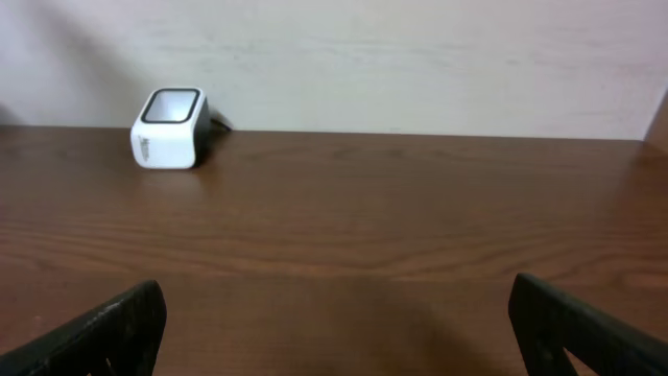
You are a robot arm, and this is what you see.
how far behind the spot at pixel (x=573, y=214), depth-wise, is the spot at pixel (x=421, y=20), in inches? Number only. 4.4
Depth check: which is nearer the camera, the spot at pixel (x=130, y=248) or the spot at pixel (x=647, y=55)? spot at pixel (x=130, y=248)
Does the spot at pixel (x=371, y=144) lie beyond 40 inches of the camera? No.
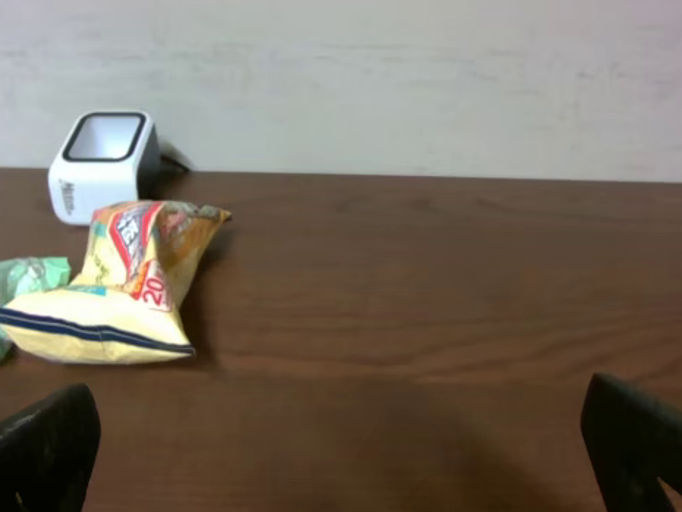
how far behind the spot at pixel (x=518, y=468), depth-wise, is the spot at pixel (x=678, y=371), in inches? Number only. 2.6
Depth check: which is nearer the camera, the spot at pixel (x=113, y=248) or the spot at pixel (x=600, y=166)? spot at pixel (x=113, y=248)
Does the spot at pixel (x=258, y=138) lie beyond 30 inches of the camera? No.
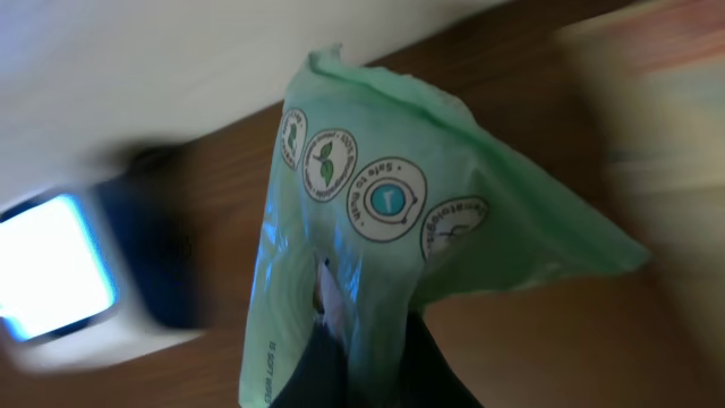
Depth check: which is nearer the camera, the spot at pixel (x=688, y=347) or the spot at pixel (x=534, y=88)? spot at pixel (x=688, y=347)
Does the spot at pixel (x=698, y=350) lie beyond 5 inches of the camera? Yes.
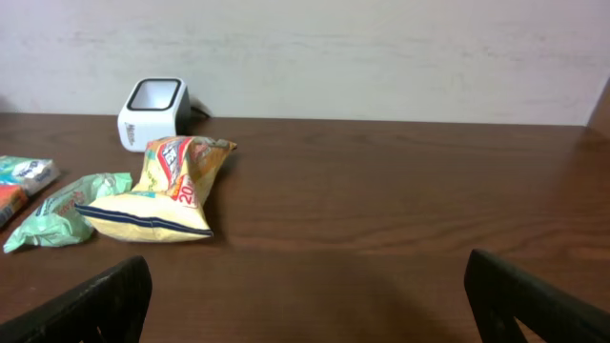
Depth check: which is nearer the camera, the spot at pixel (x=535, y=182) or the spot at pixel (x=226, y=129)? spot at pixel (x=535, y=182)
Does the spot at pixel (x=110, y=124) lie beyond 10 inches of the camera? Yes.
